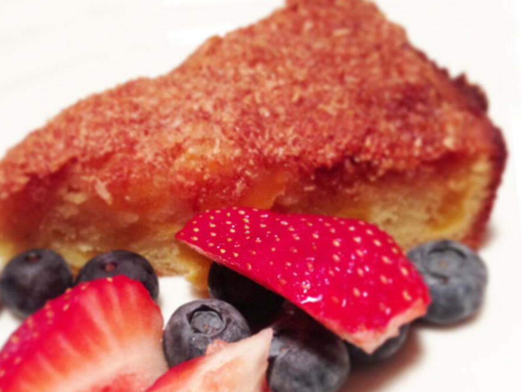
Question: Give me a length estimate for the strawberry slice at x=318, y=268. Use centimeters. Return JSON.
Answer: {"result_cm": 4.1}

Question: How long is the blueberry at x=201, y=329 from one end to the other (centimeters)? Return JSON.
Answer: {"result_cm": 1.4}

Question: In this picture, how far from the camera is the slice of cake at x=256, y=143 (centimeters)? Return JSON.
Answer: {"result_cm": 18.1}

